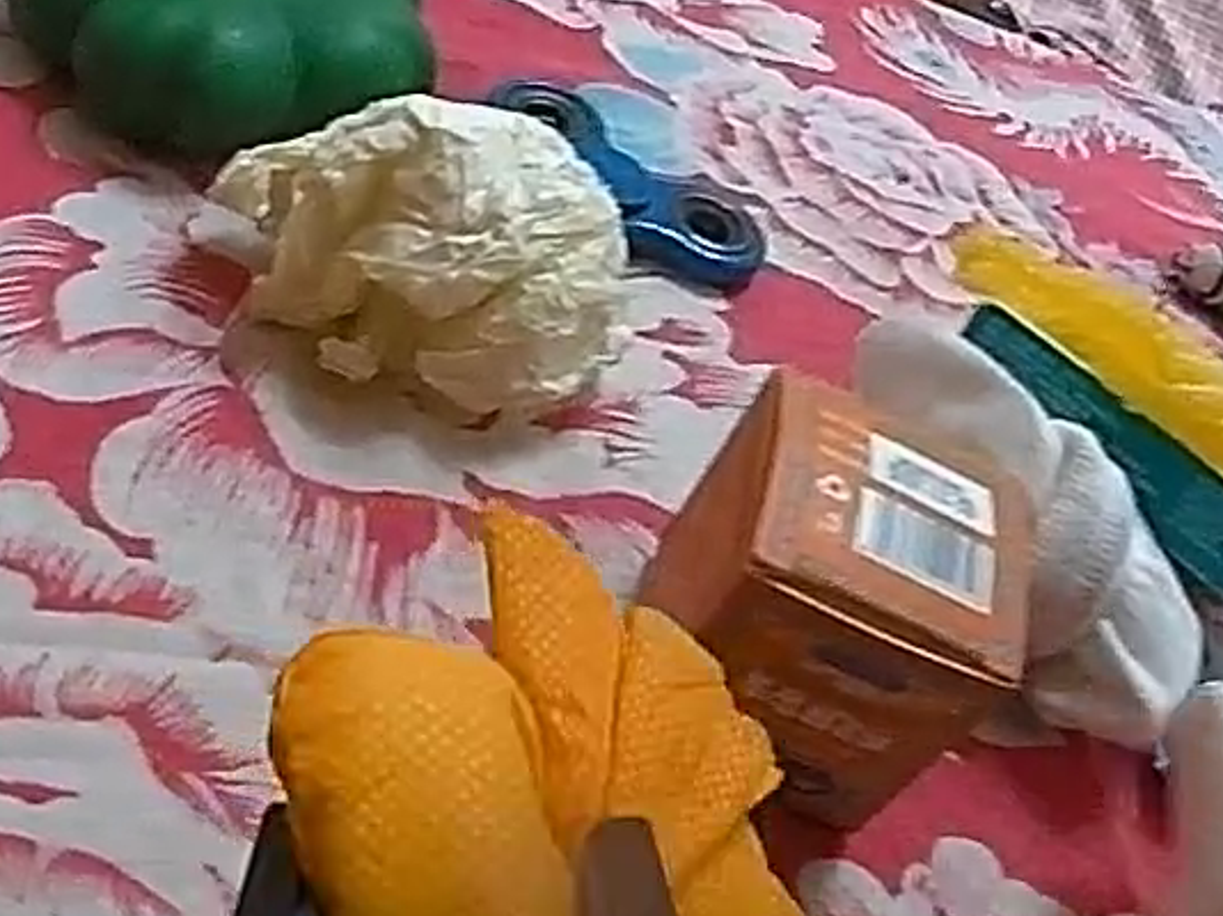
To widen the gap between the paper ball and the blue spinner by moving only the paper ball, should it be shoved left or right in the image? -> left
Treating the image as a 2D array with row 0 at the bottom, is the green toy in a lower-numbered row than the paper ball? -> no
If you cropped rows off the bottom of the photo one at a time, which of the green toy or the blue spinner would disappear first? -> the blue spinner
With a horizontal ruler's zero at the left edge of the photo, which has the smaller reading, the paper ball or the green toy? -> the green toy
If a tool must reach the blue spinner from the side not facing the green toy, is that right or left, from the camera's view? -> right
